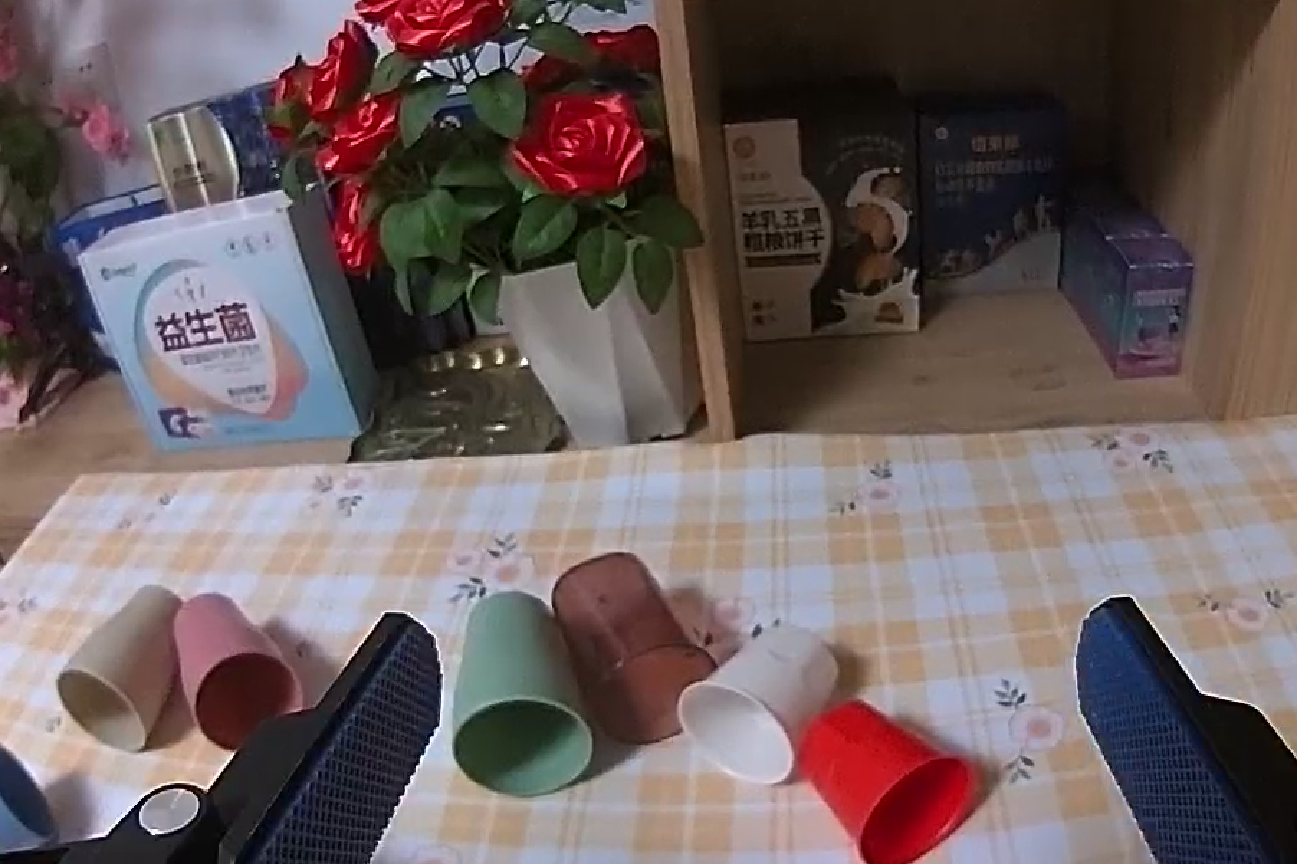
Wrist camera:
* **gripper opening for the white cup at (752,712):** 51 mm.
